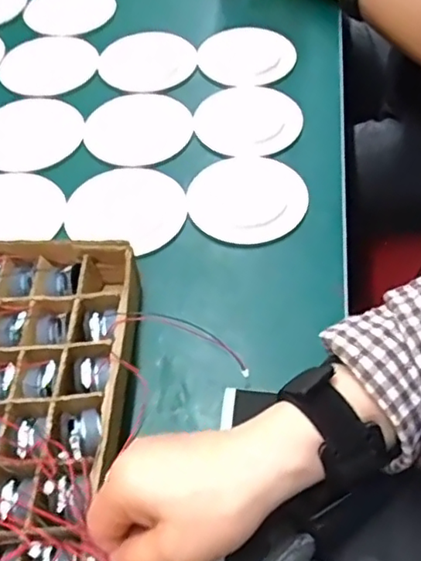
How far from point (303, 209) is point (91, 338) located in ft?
0.692

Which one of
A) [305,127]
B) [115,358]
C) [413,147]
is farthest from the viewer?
[413,147]

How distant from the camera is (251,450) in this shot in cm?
28.3

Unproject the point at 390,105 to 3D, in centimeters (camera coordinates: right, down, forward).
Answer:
(24.9, -24.2, 82.2)

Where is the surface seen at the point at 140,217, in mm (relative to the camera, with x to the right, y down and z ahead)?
(-59, -53, 508)

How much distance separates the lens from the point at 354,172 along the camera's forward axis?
756 millimetres

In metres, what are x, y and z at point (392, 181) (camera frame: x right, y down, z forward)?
(0.233, -0.127, 0.750)

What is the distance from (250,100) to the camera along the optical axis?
0.599 metres

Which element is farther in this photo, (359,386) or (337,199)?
(337,199)

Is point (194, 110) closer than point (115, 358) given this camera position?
No

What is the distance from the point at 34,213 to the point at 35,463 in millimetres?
250

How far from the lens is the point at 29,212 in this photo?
52.2 centimetres

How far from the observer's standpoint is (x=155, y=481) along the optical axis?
0.913ft

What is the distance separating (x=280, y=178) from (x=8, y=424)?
0.309 m

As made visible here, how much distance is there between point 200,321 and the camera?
44.4cm

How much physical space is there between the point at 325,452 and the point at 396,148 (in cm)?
55.7

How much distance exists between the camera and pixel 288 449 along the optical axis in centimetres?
27.8

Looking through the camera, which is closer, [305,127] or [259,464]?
[259,464]

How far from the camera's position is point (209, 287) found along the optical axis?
1.525 feet

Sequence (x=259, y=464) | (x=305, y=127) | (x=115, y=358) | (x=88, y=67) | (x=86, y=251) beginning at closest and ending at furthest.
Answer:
(x=259, y=464) → (x=115, y=358) → (x=86, y=251) → (x=305, y=127) → (x=88, y=67)

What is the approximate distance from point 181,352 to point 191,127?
25.0 centimetres

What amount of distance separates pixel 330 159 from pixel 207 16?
11.60 inches

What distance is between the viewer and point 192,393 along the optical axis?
40.8cm
